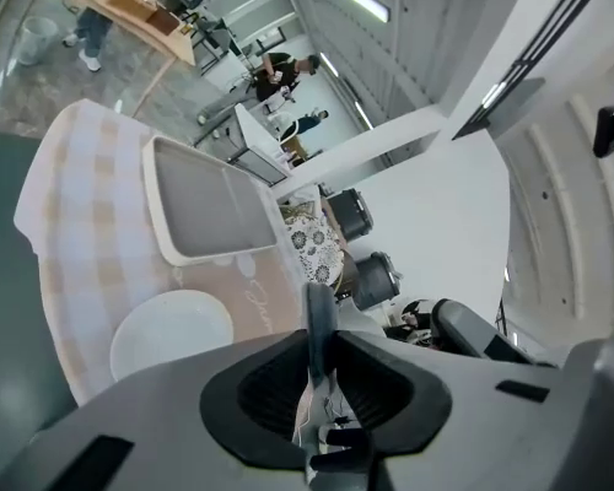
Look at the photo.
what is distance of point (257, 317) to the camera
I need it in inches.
around 13.5 in

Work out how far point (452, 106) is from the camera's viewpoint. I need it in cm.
around 128.0 cm

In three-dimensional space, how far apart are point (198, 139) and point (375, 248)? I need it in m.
around 2.501 m

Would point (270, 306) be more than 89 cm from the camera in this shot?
nope

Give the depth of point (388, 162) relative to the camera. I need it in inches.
around 177.0 in

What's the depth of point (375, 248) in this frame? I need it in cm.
around 260.0 cm

